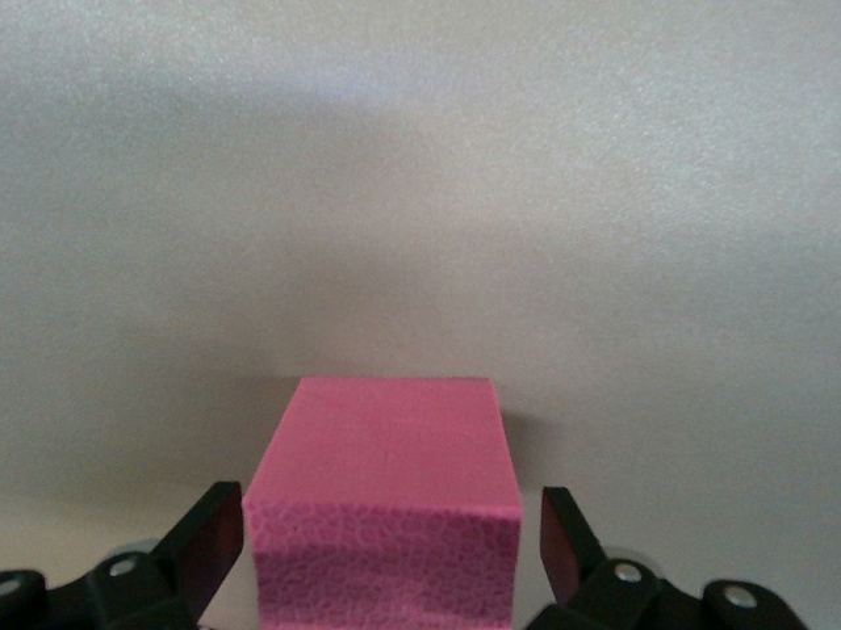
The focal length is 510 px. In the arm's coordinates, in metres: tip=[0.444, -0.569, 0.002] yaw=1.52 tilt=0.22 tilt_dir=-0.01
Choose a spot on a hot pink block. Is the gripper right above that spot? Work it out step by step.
Hot pink block: pixel (381, 512)
Spot straight below the gripper: (393, 498)
Gap right in the image ≈ 0.001 m
Gap up in the image ≈ 0.040 m, ignoring height (the point only appears below the landing spot because of the viewpoint)
Image right, in the arm's axes = (cos(yaw), sin(yaw)) = (cos(1.52), sin(1.52)) = (0.051, 0.999)
Image up, in the arm's axes = (-sin(yaw), cos(yaw)) = (-0.999, 0.051)
Move = gap right * image right + gap up * image up = 0.001 * (0.051, 0.999) + 0.040 * (-0.999, 0.051) = (-0.040, 0.003) m
Target = tip + move = (0.444, -0.569) + (-0.040, 0.003) = (0.404, -0.566) m
Length of the move = sqrt((-0.040)^2 + 0.003^2) = 0.040 m
Lined up (within 0.02 m)? 0.040 >= 0.02, so no
